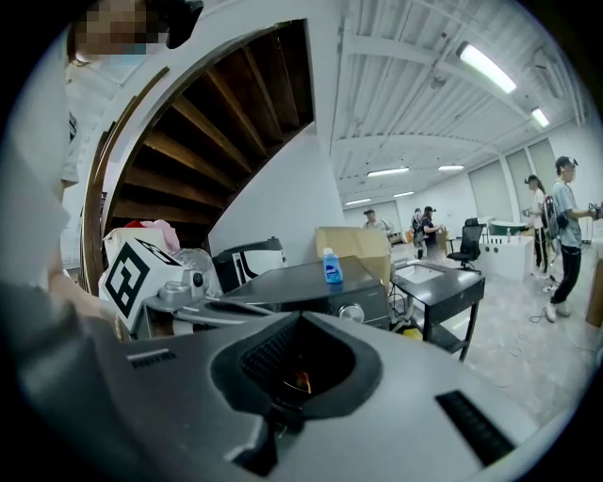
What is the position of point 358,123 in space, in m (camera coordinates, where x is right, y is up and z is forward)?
(0.789, 1.724, 1.634)

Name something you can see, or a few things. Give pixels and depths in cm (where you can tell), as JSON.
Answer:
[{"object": "washer", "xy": [311, 282], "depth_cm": 45.6}, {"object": "black side table", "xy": [436, 282]}]

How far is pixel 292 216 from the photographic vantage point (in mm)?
1624

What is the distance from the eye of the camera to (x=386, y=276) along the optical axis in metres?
0.872

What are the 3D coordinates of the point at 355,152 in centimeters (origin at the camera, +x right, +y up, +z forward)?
(100.0, 175.5, 239.9)

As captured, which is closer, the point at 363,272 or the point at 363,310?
the point at 363,310

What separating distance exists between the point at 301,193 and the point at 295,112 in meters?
0.905

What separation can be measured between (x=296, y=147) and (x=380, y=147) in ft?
6.067

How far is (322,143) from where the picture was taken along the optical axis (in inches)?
67.40

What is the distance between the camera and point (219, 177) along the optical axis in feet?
3.896

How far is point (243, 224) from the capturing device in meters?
1.539

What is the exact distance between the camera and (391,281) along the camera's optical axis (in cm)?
93.7

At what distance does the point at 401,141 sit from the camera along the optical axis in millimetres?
2051

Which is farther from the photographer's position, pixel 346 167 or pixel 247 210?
pixel 346 167

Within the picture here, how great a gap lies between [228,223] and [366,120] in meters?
2.325

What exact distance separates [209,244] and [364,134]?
9.059ft

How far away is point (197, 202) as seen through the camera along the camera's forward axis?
1.157 meters

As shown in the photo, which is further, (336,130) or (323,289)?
(336,130)
